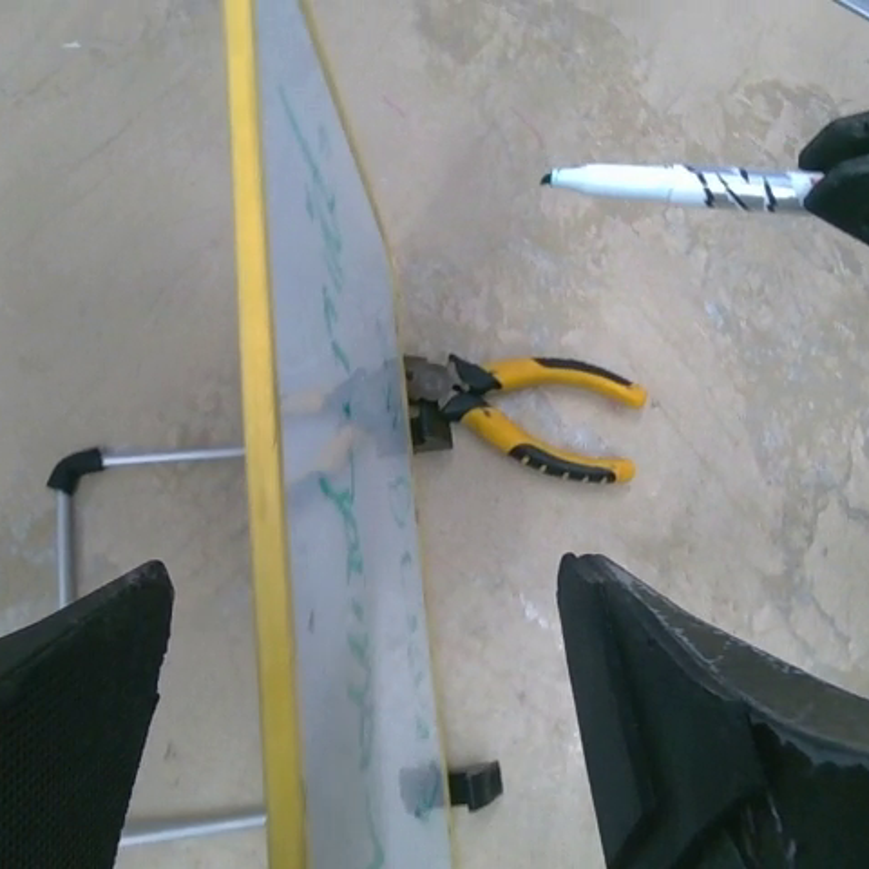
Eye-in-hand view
- In a camera coordinate system whose z axis points into the scene, would the marker near <741, 189> sit at a lower z than the grey metal rod near <143, 831>?
= yes
- Is it wrong to say the marker near <741, 189> isn't to the left of the grey metal rod near <143, 831>?
= no
- Dragging both straight at the camera, does the marker near <741, 189> reach it before the grey metal rod near <143, 831>?
= yes
- A robot computes the horizontal offset from the marker near <741, 189> to the grey metal rod near <143, 831> in image pixels, with x increasing rightward. Is that offset positive or negative?
= negative
